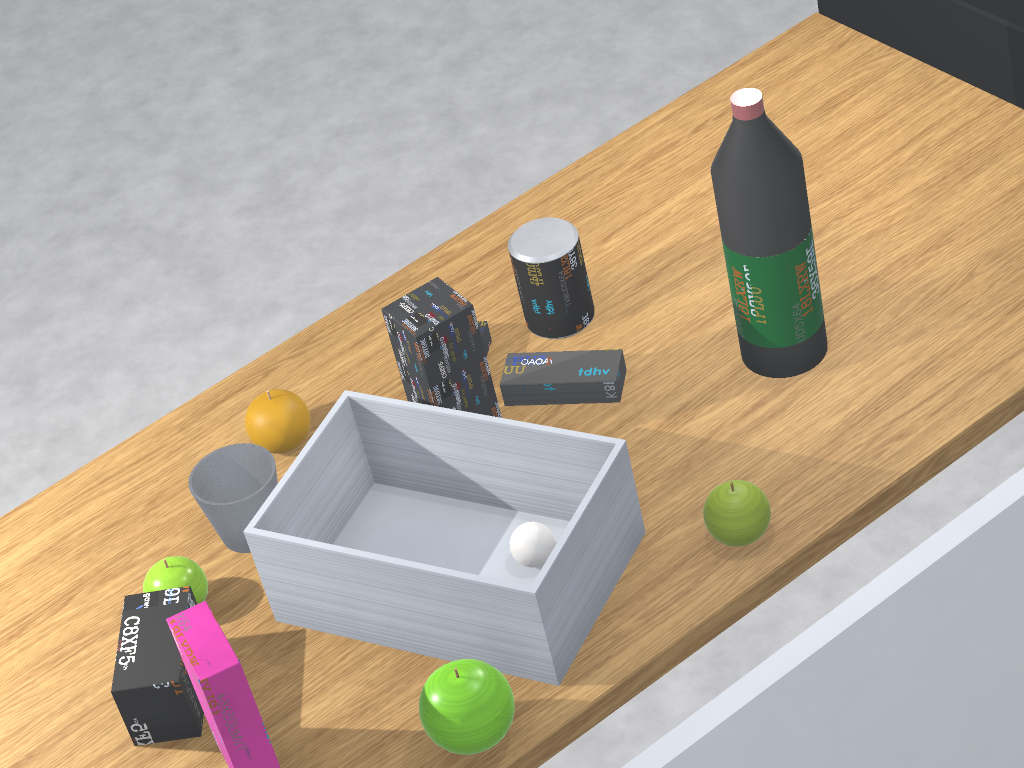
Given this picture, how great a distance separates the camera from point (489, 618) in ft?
7.018

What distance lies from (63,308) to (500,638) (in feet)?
6.340

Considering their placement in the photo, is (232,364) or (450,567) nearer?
(450,567)

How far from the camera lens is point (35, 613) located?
2.364 m

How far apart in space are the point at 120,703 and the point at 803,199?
793 mm

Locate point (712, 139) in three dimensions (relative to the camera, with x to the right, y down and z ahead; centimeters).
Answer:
(22.8, -27.8, 275.0)

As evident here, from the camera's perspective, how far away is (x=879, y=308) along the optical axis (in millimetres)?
2472

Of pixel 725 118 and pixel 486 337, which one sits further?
pixel 725 118

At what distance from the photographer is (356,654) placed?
7.347 ft

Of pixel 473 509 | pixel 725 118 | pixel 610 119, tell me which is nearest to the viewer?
pixel 473 509

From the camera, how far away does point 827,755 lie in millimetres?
1735

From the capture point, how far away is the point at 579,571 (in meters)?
2.164

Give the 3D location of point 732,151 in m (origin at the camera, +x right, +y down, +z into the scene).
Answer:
(0.207, -0.219, 2.271)

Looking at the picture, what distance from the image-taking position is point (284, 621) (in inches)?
90.02

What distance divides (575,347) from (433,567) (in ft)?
1.486

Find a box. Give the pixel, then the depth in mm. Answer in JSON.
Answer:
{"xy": [440, 350], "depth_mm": 2307}

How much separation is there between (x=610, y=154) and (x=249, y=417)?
57.6 cm

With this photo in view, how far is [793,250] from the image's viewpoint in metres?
2.322

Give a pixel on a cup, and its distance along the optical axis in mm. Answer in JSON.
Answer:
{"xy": [233, 489], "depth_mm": 2399}
